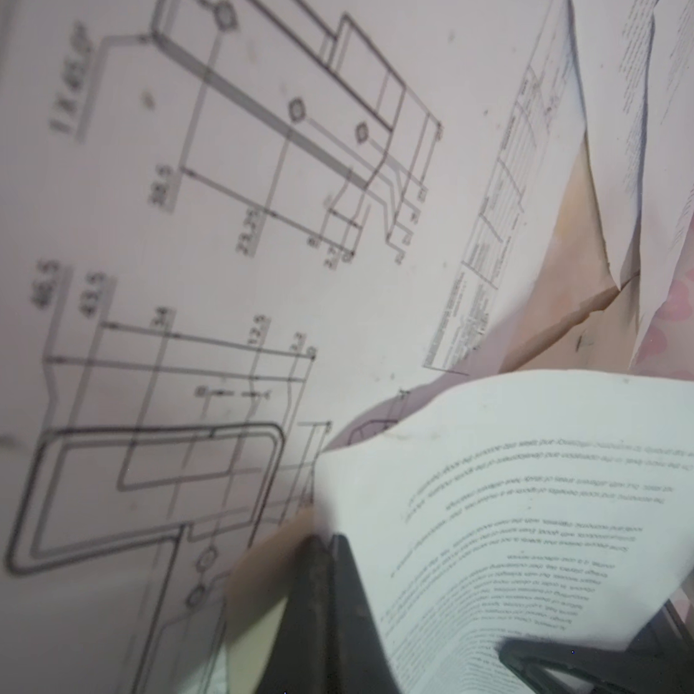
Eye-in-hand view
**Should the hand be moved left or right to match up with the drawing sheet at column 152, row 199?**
left

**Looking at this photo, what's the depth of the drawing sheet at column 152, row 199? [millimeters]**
50 millimeters

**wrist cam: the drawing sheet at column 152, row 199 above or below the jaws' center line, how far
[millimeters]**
77 millimeters up

